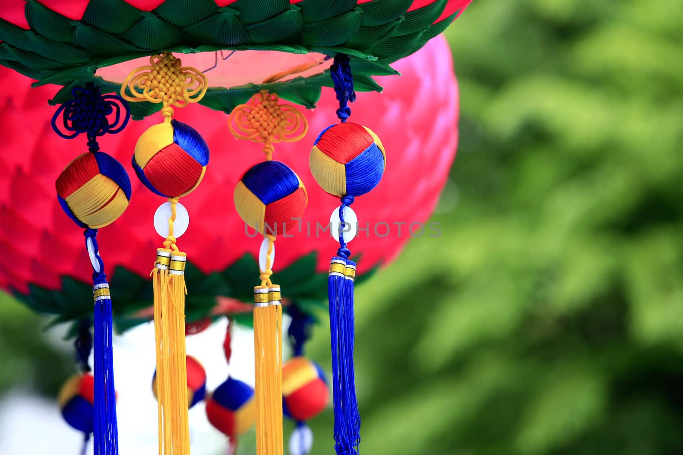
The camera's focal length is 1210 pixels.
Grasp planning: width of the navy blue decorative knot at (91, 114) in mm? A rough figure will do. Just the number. 50
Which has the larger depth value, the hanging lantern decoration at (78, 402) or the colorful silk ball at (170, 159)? hanging lantern decoration
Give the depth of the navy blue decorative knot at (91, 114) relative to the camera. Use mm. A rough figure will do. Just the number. 762
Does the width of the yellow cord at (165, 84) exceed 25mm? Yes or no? Yes.
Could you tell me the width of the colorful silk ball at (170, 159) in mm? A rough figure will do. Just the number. 45
